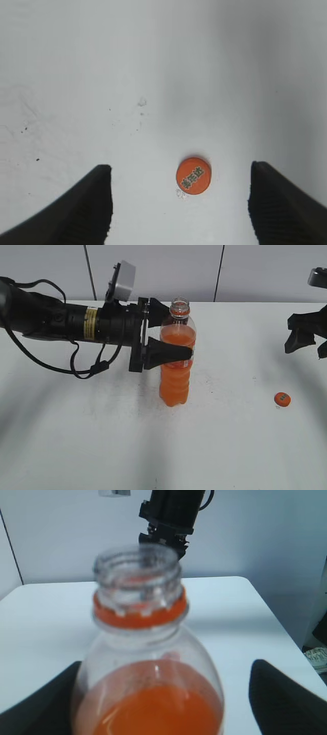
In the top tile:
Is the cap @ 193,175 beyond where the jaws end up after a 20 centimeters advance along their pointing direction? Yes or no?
No
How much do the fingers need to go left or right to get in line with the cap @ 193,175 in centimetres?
1.1 centimeters right
